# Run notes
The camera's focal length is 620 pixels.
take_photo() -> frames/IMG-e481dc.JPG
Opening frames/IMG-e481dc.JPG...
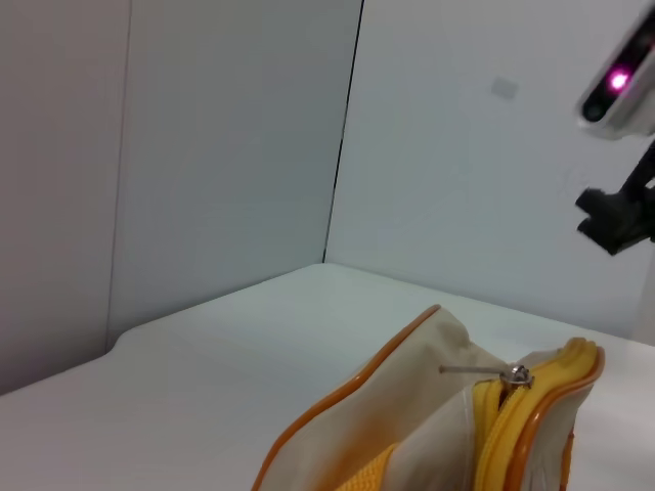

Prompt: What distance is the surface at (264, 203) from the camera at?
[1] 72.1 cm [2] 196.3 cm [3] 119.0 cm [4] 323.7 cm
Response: [1]

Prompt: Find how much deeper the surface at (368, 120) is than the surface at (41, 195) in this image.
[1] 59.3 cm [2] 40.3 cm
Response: [2]

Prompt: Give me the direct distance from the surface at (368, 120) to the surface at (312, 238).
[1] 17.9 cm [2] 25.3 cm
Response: [1]

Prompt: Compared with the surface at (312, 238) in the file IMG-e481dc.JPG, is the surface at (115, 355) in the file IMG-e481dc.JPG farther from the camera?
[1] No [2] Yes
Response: [1]

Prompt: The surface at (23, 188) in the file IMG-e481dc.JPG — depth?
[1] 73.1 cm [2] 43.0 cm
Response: [2]

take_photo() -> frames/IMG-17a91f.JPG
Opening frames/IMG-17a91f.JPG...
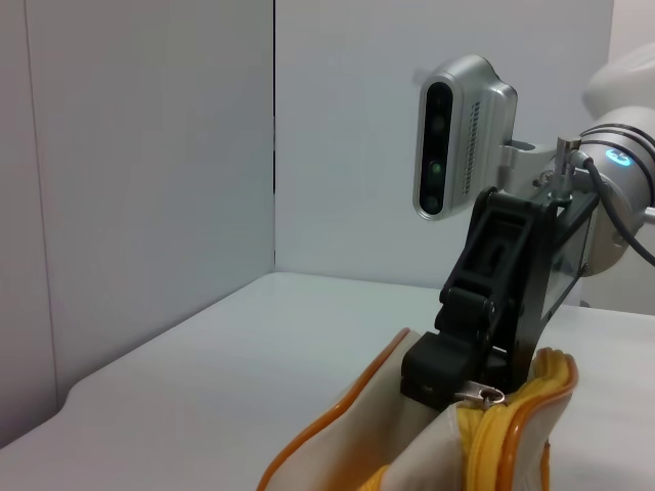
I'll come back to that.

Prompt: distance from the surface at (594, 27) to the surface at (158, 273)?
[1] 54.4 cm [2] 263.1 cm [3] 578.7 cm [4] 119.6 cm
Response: [1]

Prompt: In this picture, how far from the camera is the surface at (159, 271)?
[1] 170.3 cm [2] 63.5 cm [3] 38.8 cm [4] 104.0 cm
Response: [2]

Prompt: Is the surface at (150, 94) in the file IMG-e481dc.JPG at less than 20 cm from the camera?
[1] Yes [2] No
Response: [2]

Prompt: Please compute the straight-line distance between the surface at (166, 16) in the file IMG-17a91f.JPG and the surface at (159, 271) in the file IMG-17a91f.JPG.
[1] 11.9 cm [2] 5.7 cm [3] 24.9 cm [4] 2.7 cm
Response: [3]

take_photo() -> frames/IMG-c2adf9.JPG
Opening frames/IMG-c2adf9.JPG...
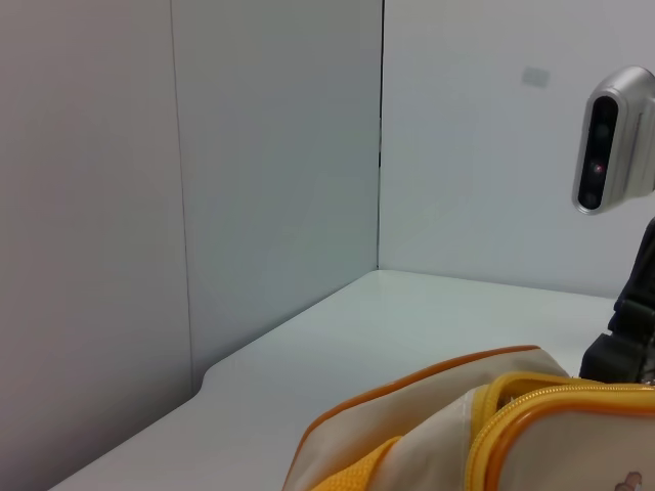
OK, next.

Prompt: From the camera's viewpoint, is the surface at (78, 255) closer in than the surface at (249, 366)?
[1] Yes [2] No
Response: [1]

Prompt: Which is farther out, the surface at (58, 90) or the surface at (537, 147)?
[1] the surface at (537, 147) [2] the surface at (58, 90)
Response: [1]

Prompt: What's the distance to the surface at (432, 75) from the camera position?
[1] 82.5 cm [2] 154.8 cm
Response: [1]

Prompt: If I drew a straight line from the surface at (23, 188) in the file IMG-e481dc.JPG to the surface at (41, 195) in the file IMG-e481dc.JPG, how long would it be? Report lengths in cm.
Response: 1.6 cm

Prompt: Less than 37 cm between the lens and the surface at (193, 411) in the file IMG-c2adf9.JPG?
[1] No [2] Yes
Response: [1]

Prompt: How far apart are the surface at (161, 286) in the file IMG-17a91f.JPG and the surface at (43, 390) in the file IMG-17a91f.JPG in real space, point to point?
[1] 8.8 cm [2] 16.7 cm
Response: [2]

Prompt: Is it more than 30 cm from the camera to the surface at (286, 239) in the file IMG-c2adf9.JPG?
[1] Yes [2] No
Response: [1]

